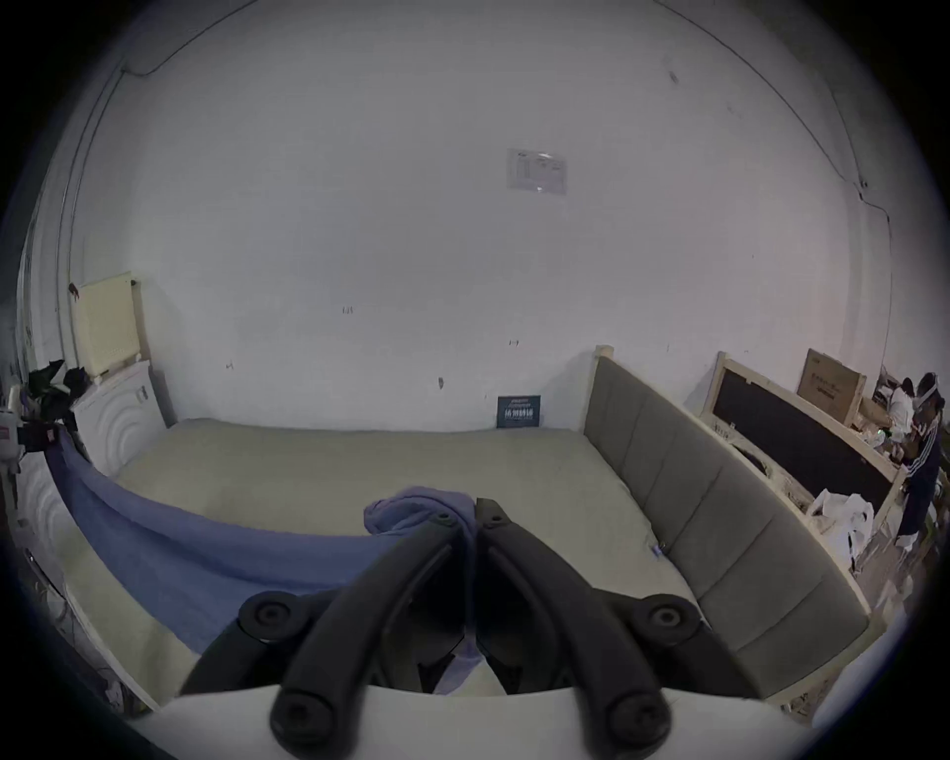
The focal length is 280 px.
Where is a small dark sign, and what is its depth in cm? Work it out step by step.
Position in the image: (516, 410)
Edge pixels: (497, 412), (539, 411)
Size in the image = √((539 - 497)² + (412 - 411)²) = 42 px
Actual size ≈ 17.4 cm
Depth = focal length × actual size / size in the image = 280 × 17.4 / 42 = 116.0 cm
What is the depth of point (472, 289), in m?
0.938
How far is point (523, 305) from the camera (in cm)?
97.0
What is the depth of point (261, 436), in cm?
94.5
